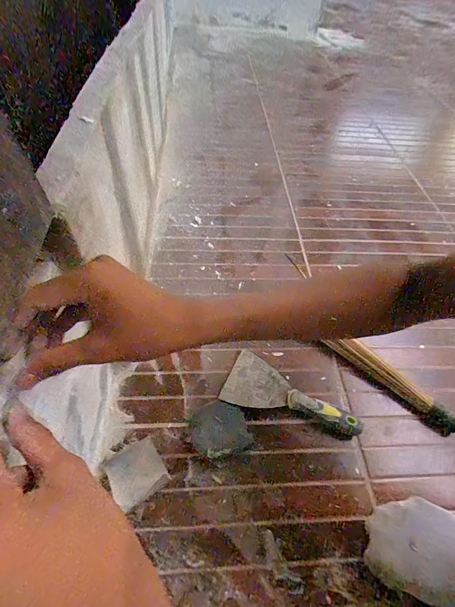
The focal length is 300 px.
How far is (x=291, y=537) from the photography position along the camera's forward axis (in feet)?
1.19

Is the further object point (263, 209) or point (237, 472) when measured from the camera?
point (263, 209)

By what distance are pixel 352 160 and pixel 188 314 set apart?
709 millimetres

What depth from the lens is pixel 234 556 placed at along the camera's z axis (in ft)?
1.14

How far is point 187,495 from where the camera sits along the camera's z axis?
37.7 cm

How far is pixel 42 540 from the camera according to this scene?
0.15 metres

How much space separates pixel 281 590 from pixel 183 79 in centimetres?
157.0

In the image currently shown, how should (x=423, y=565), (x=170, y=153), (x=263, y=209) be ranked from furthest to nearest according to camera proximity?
(x=170, y=153), (x=263, y=209), (x=423, y=565)

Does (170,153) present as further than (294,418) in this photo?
Yes

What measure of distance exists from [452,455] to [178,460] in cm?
39.1

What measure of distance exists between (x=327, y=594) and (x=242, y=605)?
9.4 centimetres

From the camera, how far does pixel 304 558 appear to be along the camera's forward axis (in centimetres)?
35.0

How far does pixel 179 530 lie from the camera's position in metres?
0.36

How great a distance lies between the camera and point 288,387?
0.46 meters

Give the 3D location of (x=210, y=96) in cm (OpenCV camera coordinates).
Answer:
(-6.9, -84.5, 124.1)

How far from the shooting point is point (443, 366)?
0.52m

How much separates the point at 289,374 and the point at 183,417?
17.7cm

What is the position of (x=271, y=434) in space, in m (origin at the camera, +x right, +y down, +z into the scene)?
(0.062, 0.185, 0.428)

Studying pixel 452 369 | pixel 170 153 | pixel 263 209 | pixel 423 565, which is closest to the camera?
pixel 423 565

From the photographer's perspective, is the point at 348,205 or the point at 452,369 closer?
the point at 452,369

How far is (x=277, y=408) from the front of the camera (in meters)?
0.44

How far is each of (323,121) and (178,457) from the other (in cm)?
113.3

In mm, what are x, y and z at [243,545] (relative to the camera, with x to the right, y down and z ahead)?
(19, 281, 354)
